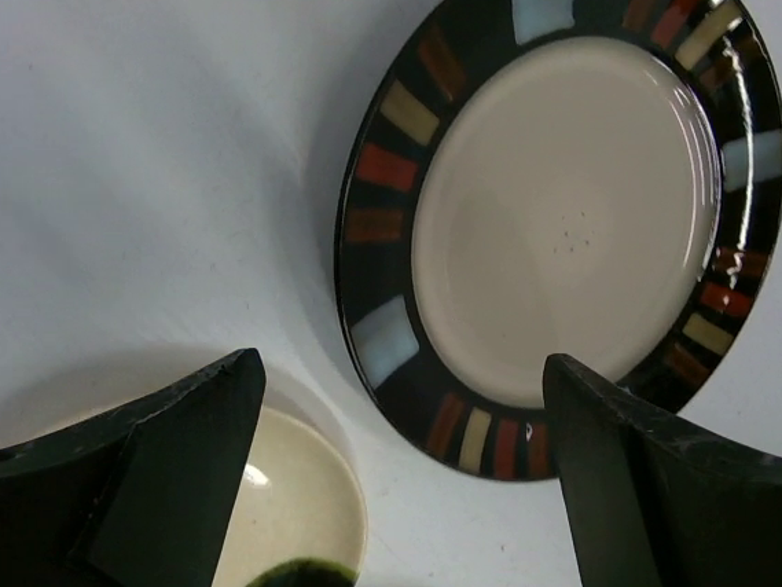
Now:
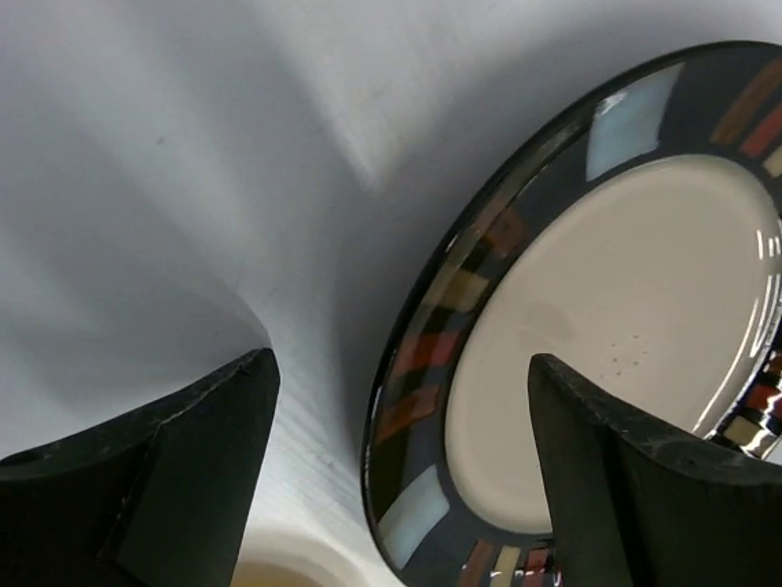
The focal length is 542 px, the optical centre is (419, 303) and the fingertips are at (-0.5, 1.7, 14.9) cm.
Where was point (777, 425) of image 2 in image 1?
[734, 323]
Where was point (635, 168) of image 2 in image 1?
[557, 42]
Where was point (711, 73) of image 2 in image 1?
out of view
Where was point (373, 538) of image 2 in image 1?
[347, 346]
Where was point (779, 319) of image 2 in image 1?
[718, 215]
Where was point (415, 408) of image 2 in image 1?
[380, 230]
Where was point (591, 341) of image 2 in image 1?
[542, 213]
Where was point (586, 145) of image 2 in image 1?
[510, 6]
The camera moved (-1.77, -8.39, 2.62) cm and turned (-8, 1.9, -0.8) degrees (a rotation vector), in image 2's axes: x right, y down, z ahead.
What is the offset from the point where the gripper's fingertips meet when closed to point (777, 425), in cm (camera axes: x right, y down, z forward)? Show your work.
In image 1: (734, 323)
Lens distortion: small
Without the rotation = (734, 323) rotated by (8, -1.9, 0.8) degrees = (712, 252)
Parallax in y = 252 - 425 = -173 px
Pixels from centre = 252 - 303 = -51 px
Depth = (focal length * move down - pixels from centre * move ahead) / parallax = (542 * (-8.39) - (-51) * 2.62) / (-173) = (-4547.38 - (-133.62)) / (-173) = -4413.76 / (-173) = 25.5 cm
Right of the camera ≈ 17.1 cm
Down from the camera ≈ 5.8 cm
Offset = (right, down, depth) - fingertips = (17.1, 5.8, 25.5) - (-0.5, 1.7, 14.9) = (17.6, 4.1, 10.6) cm
Between the fingers? no
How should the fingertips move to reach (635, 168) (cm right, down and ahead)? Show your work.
In image 1: (557, 42)
Lens distortion: small
Without the rotation = (557, 42) rotated by (8, -1.9, 0.8) degrees = (553, -54)
Parallax in y = -54 - 168 = -222 px
Pixels from centre = -54 - 303 = -357 px
Depth = (focal length * move down - pixels from centre * move ahead) / parallax = (542 * (-8.39) - (-357) * 2.62) / (-222) = (-4547.38 - (-935.34)) / (-222) = -3612.04 / (-222) = 16.3 cm
Right of the camera = (x - centre x) * depth / focal length = (635 - 419) * 16.3 / 542 = 6.5 cm
Down from the camera = (y - centre y) * depth / focal length = (168 - 303) * 16.3 / 542 = -4.1 cm
Offset = (right, down, depth) - fingertips = (6.5, -4.1, 16.3) - (-0.5, 1.7, 14.9) = (7.0, -5.8, 1.4) cm
Between the fingers? no
